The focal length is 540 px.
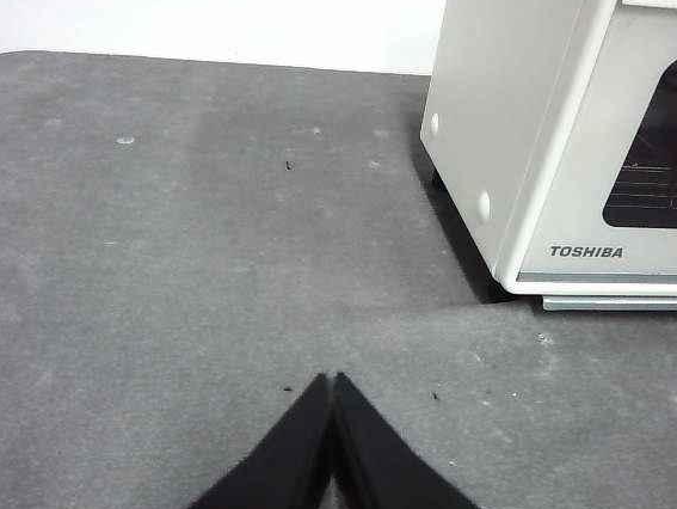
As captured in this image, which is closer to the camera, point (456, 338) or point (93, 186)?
point (456, 338)

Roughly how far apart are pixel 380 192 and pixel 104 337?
244 millimetres

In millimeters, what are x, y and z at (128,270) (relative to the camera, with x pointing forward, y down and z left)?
(333, 10, 129)

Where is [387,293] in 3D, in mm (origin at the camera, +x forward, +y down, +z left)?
(338, 24, -31)

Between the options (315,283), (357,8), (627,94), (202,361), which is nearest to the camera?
(627,94)

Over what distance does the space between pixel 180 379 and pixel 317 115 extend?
37.6 centimetres

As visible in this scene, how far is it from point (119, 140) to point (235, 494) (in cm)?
46.2

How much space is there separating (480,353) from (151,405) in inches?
6.85

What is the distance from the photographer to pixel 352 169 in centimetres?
47.8

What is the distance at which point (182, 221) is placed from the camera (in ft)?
1.255

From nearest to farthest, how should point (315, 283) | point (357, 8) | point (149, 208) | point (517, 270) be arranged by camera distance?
point (517, 270)
point (315, 283)
point (149, 208)
point (357, 8)

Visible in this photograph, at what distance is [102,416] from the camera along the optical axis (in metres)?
0.246

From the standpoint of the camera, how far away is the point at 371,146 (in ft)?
1.718

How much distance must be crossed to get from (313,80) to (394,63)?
123 millimetres

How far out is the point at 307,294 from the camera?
1.083 feet

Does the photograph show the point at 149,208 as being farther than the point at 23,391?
Yes

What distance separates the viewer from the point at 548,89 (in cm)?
25.3

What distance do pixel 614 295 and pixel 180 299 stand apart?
0.252m

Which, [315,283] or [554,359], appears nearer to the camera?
[554,359]

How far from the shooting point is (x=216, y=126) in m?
0.528

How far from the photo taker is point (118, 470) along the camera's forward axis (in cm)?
22.5

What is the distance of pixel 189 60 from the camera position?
689 millimetres

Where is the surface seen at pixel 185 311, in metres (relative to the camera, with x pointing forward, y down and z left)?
(0.308, 0.032, 0.087)
